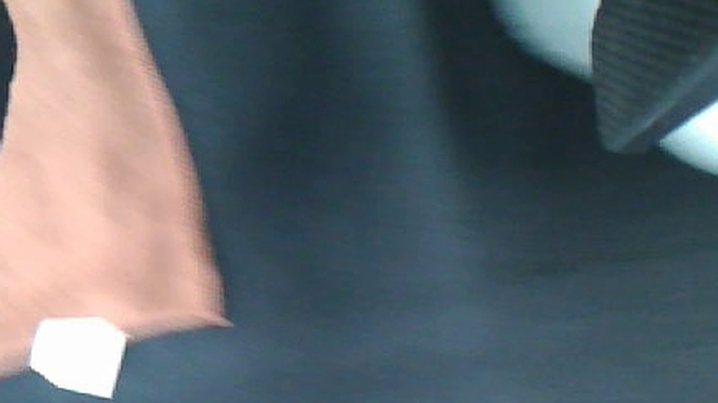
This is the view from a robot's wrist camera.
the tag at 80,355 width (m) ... 0.045
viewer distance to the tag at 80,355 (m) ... 0.416
